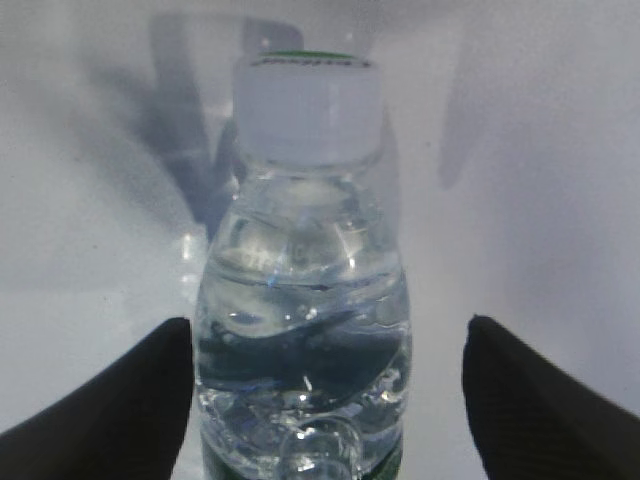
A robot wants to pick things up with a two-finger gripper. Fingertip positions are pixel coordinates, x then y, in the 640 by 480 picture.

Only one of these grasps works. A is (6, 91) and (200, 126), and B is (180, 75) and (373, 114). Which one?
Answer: B

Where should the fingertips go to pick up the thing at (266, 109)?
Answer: [[192, 83], [365, 104]]

